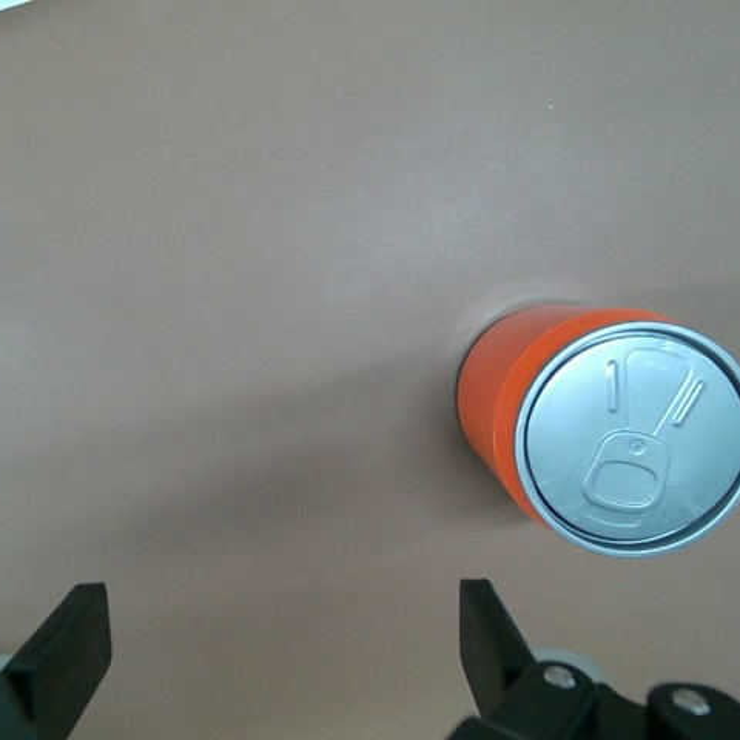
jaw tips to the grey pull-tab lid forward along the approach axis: 9.6 in
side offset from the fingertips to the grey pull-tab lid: Right: 9.1 in
